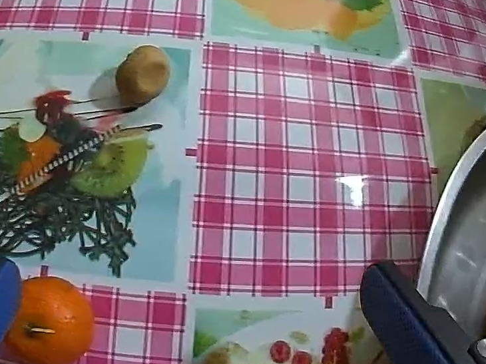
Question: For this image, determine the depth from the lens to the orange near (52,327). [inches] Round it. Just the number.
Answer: 5

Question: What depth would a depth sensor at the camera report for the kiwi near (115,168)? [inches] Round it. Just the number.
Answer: 7

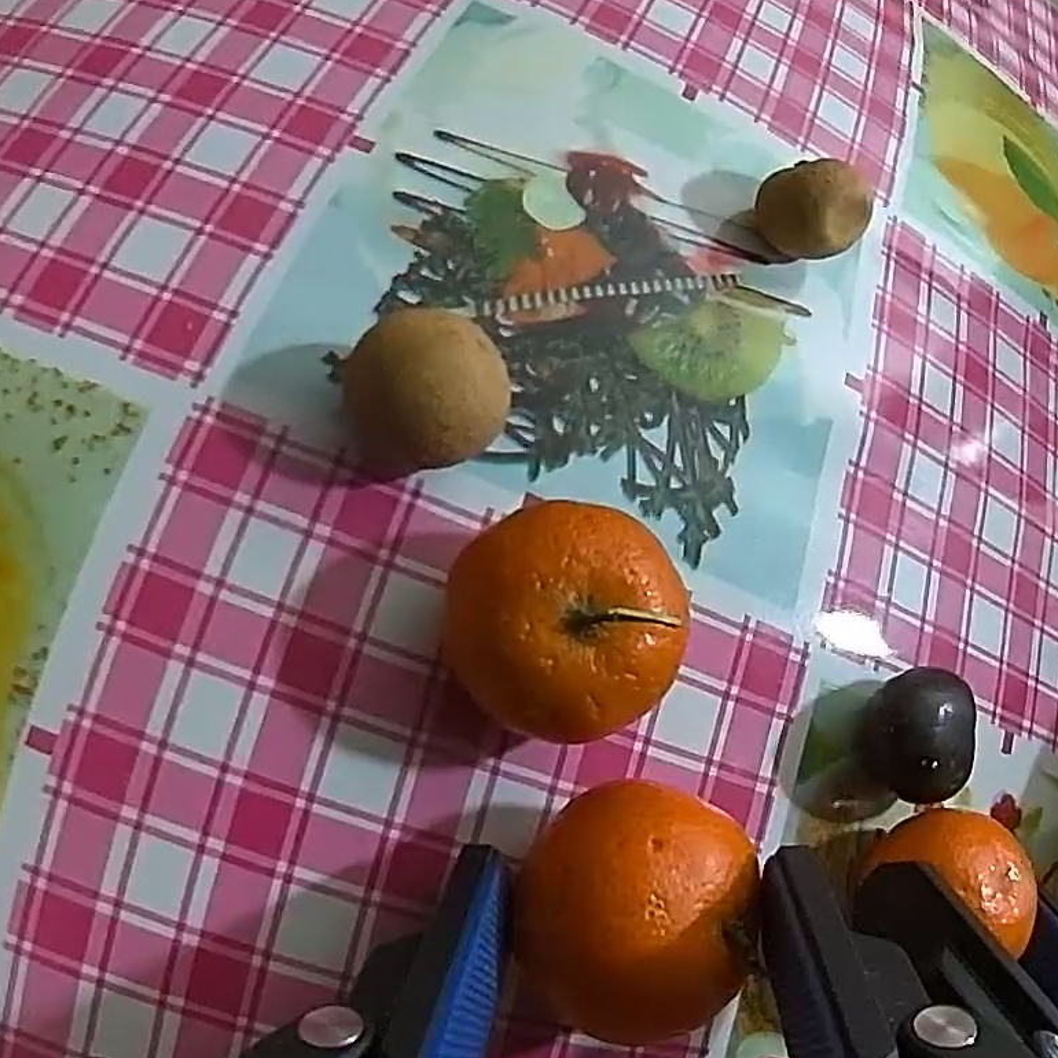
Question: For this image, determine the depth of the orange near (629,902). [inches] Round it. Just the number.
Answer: 4

